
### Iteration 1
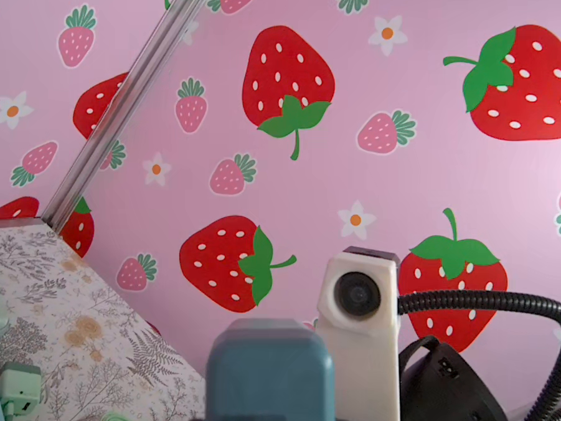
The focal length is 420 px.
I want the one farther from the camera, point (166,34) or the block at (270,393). Point (166,34) lies farther out.

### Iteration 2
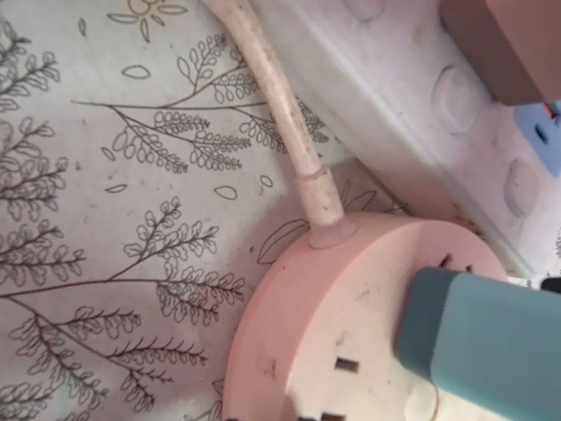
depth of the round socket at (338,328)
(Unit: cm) It's roughly 10.3 centimeters from the lens.
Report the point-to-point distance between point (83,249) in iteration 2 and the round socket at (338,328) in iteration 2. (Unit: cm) About 6.4 centimeters.
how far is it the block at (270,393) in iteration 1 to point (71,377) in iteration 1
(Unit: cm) Roughly 56.6 centimeters.
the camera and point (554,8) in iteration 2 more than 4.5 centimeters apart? yes
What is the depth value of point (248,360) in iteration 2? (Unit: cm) It's about 11.0 centimeters away.
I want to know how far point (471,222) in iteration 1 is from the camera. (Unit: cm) 69.9 centimeters from the camera.
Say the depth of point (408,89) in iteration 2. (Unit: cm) I'd estimate 10.9 centimeters.
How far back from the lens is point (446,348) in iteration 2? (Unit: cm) The camera is 10.1 centimeters from point (446,348) in iteration 2.
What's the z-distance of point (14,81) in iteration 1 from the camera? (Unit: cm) 58.7 centimeters or so.
